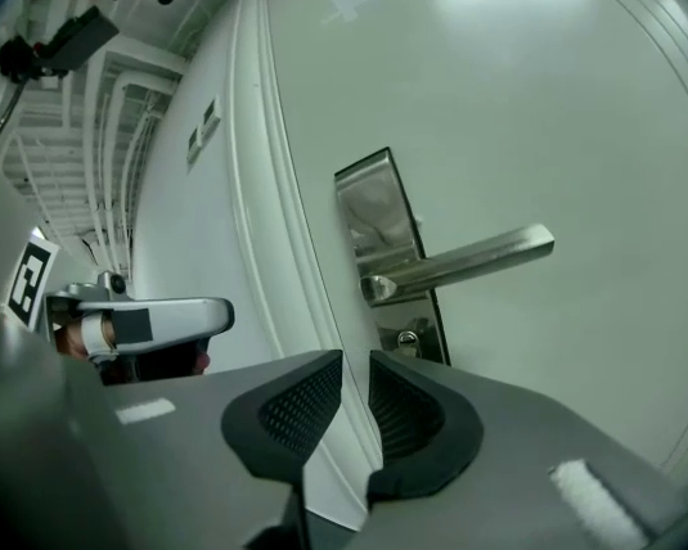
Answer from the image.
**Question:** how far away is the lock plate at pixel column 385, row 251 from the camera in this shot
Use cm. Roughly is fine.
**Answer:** 18

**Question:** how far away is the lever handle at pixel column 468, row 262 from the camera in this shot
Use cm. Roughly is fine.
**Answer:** 11

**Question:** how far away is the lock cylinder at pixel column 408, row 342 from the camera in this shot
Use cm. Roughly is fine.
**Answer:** 19

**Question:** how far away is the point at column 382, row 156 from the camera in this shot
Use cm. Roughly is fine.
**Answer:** 17

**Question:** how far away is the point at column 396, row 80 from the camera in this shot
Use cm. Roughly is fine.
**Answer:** 14

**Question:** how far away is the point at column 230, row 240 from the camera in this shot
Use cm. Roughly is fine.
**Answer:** 34

